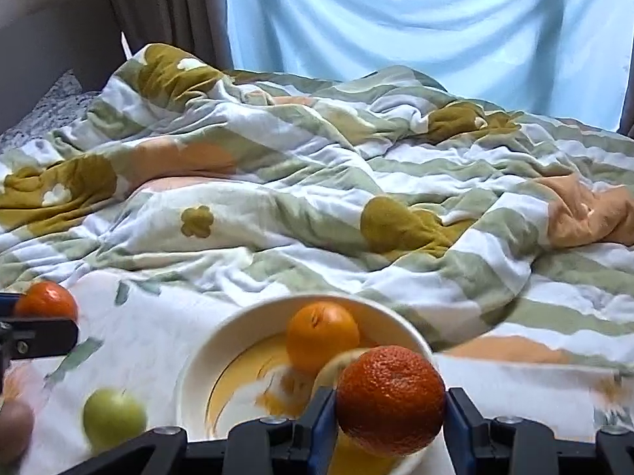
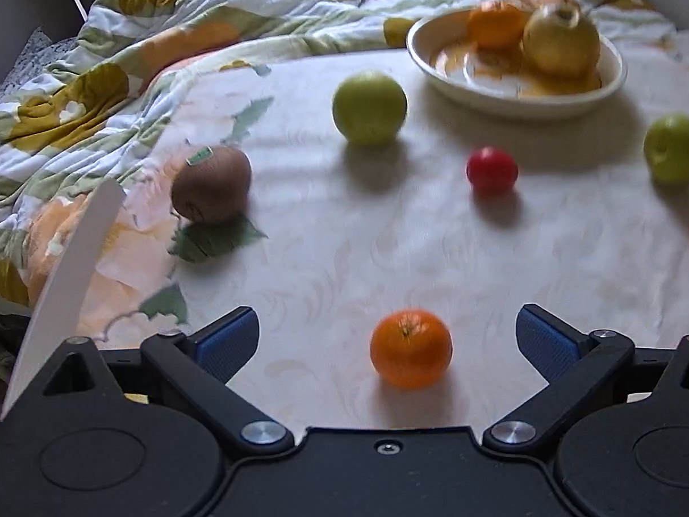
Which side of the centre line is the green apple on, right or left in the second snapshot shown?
right
